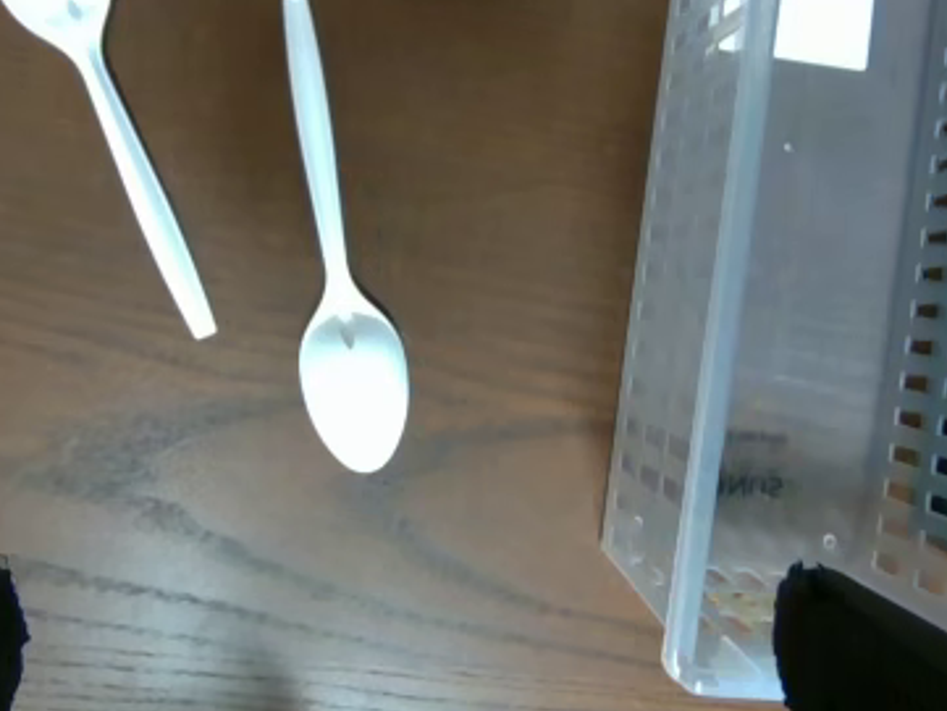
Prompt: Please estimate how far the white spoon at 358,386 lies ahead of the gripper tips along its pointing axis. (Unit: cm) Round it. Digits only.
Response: 19

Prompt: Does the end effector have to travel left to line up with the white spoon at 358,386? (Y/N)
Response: Y

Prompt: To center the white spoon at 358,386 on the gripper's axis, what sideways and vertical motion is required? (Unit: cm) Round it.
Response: left by 1, down by 8

